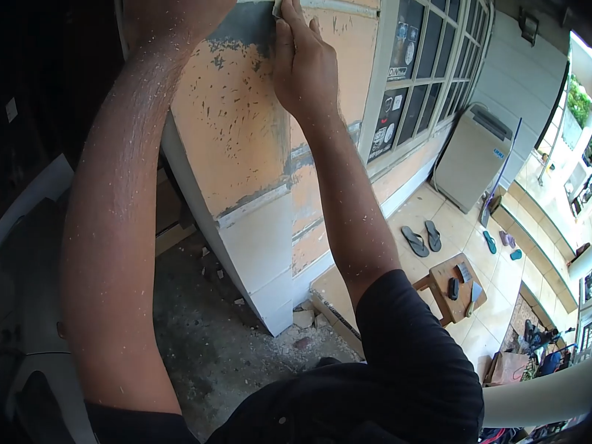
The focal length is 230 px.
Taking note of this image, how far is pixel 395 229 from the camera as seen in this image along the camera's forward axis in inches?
65.52

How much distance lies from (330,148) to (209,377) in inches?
62.07

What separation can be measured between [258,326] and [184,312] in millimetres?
551

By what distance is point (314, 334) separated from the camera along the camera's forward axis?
4.623 ft

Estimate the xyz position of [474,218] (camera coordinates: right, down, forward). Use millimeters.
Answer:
(1738, -40, 1705)

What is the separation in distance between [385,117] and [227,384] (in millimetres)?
1679

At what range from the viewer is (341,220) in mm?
294

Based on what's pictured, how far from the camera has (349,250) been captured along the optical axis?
0.31 m

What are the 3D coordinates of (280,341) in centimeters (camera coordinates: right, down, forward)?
(-10.6, 80.8, 137.8)

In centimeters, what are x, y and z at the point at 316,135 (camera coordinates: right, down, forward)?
(2.2, -9.7, 24.1)

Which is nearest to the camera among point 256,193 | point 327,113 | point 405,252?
point 327,113

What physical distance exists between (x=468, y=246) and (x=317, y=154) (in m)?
1.98

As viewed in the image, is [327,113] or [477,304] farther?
[477,304]

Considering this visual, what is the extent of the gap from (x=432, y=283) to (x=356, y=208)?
888 mm

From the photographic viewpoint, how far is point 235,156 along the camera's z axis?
0.30m

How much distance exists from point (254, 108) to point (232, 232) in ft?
0.74

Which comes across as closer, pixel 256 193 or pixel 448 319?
pixel 256 193

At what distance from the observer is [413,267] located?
1.42 m

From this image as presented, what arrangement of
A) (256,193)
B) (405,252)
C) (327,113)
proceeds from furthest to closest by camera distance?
(405,252)
(256,193)
(327,113)

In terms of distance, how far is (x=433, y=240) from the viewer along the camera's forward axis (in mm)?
1530

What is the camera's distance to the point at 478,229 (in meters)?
1.64

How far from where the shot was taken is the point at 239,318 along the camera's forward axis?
4.745 ft
